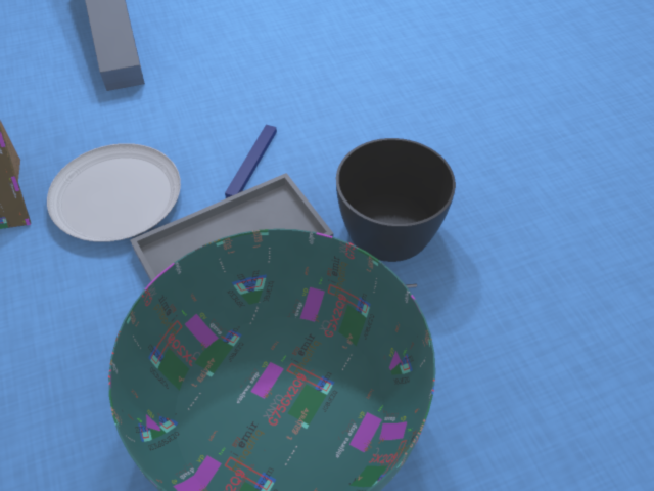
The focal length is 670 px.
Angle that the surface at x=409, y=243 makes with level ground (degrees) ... 79°
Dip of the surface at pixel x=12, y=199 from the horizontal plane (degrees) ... 65°
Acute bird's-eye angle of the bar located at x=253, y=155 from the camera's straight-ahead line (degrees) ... 19°
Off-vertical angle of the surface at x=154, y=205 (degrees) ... 90°
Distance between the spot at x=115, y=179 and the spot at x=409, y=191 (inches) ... 13.5 in
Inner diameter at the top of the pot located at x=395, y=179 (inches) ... 4.6 in
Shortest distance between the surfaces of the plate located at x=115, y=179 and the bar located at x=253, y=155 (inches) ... 2.0 in
